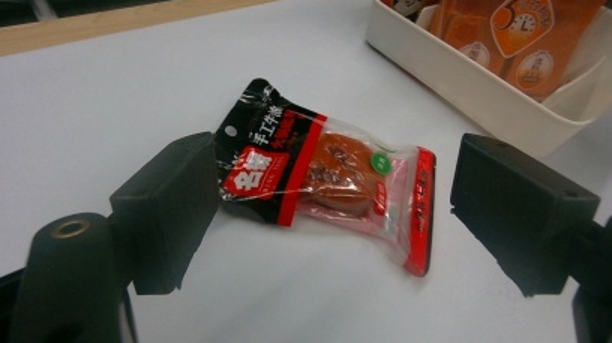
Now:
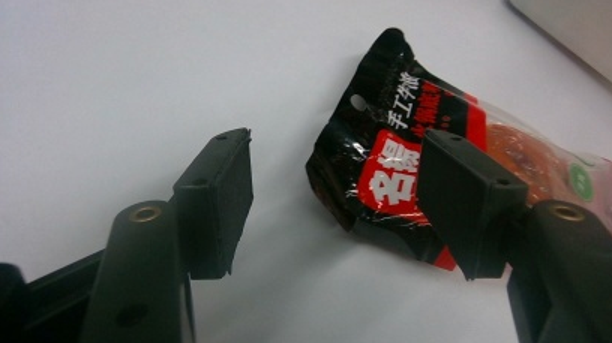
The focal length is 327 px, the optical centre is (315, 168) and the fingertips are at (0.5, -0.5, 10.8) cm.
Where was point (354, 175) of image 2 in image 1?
[223, 176]
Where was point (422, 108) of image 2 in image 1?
[281, 129]
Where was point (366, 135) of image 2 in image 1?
[235, 151]
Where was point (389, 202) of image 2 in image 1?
[245, 189]
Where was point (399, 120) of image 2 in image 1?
[263, 138]
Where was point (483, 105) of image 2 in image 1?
[330, 121]
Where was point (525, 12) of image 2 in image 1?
[379, 49]
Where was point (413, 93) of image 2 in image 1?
[277, 119]
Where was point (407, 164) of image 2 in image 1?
[262, 165]
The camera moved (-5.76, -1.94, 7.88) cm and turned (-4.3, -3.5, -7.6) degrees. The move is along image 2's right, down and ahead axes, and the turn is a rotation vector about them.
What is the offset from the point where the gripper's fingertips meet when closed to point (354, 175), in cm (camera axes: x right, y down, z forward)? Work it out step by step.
In image 1: (223, 176)
Lens distortion: small
Without the rotation = (223, 176) rotated by (4.3, 3.5, 7.6) degrees = (245, 141)
Disparity in x = 245 - 354 = -109 px
Pixels from centre = 245 - 315 = -70 px
Depth = (focal length × move right - pixels from centre × move ahead) / disparity = (327 × (-5.76) - (-70) × 7.88) / (-109) = (-1883.52 - (-551.6)) / (-109) = -1331.92 / (-109) = 12.2 cm
Right of the camera = (x - centre x) × depth / focal length = (354 - 315) × 12.2 / 327 = 1.5 cm
Down from the camera = (y - centre y) × depth / focal length = (175 - 168) × 12.2 / 327 = 0.3 cm
From the fingertips = (right, down, depth) - fingertips = (1.5, 0.3, 12.2) - (0.5, -0.5, 10.8) = (1.0, 0.8, 1.4) cm
Between the fingers? maybe
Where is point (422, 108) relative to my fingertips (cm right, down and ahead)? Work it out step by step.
In image 1: (281, 129)
Lens distortion: small
Without the rotation = (281, 129) rotated by (4.3, 3.5, 7.6) degrees = (308, 101)
Disparity in x = 308 - 422 = -114 px
Pixels from centre = 308 - 315 = -7 px
Depth = (focal length × move right - pixels from centre × move ahead) / disparity = (327 × (-5.76) - (-7) × 7.88) / (-114) = (-1883.52 - (-55.16)) / (-114) = -1828.36 / (-114) = 16.0 cm
Right of the camera = (x - centre x) × depth / focal length = (422 - 315) × 16.0 / 327 = 5.2 cm
Down from the camera = (y - centre y) × depth / focal length = (108 - 168) × 16.0 / 327 = -2.9 cm
From the fingertips = (right, down, depth) - fingertips = (5.2, -2.9, 16.0) - (0.5, -0.5, 10.8) = (4.7, -2.4, 5.2) cm
Between the fingers? no
